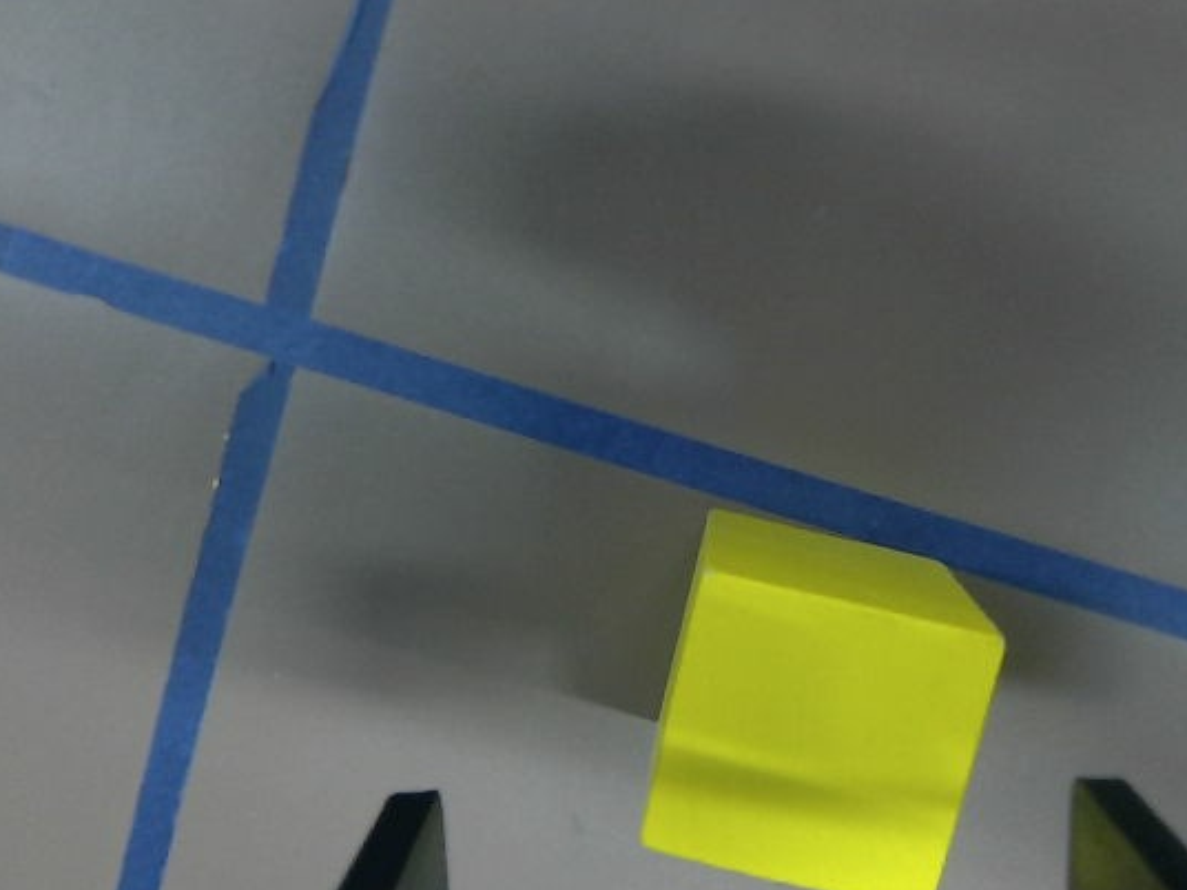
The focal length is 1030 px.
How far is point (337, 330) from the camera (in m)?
0.204
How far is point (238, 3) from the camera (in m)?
0.198
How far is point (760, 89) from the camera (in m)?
0.196
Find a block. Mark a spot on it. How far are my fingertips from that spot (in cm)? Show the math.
Where the fingertips would meet: pixel (750, 808), depth ≈ 16.0 cm
Block: pixel (818, 713), depth ≈ 15.3 cm
Forward = object depth − fingertip depth = 15.3 − 16.0 = -0.7 cm
Right of the fingertips ≈ 1.0 cm
Down from the fingertips ≈ -1.7 cm
Straight-line distance = √(forward² + right² + down²) = √((-0.7)² + 1.0² + (-1.7)²) = 2.1 cm
